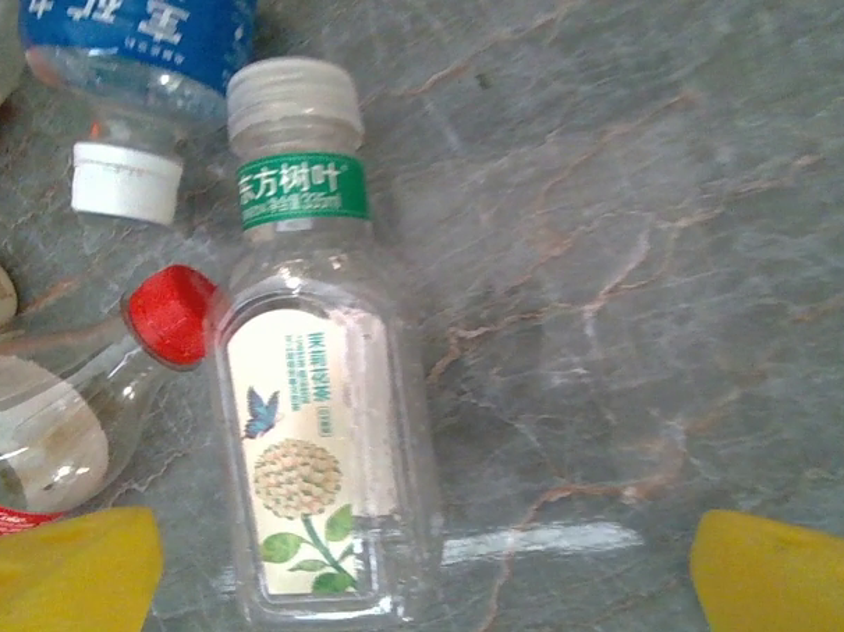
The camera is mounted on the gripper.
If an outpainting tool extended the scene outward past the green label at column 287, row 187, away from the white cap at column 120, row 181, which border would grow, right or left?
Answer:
right
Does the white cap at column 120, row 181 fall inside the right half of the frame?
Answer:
no
